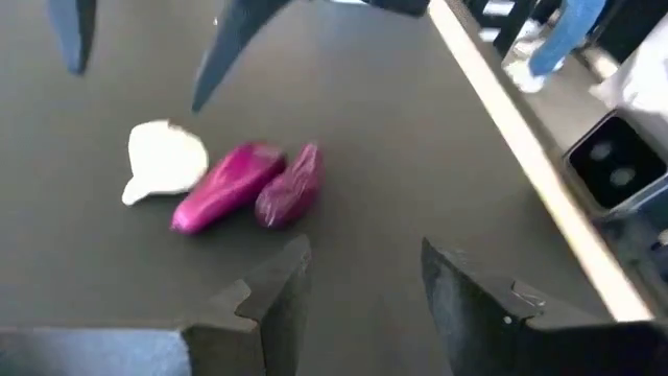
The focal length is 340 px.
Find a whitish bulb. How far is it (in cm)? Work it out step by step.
Position in the image: (165, 149)
Edge pixels: (131, 165), (203, 147)
Span in pixels = sqrt((203 - 131)^2 + (165 - 147)^2) = 74 px
Physical span: about 3.3 cm
Distance = focal length * physical span / span in pixels = 340 * 3.3 / 74 = 15.2 cm
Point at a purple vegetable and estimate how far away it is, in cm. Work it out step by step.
Position in the image: (233, 183)
Edge pixels: (185, 232), (271, 146)
Span in pixels = sqrt((271 - 185)^2 + (232 - 146)^2) = 122 px
Physical span: about 5.5 cm
Distance = focal length * physical span / span in pixels = 340 * 5.5 / 122 = 15.3 cm
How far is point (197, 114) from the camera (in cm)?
20.4
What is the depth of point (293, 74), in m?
0.241
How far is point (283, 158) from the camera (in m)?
0.163
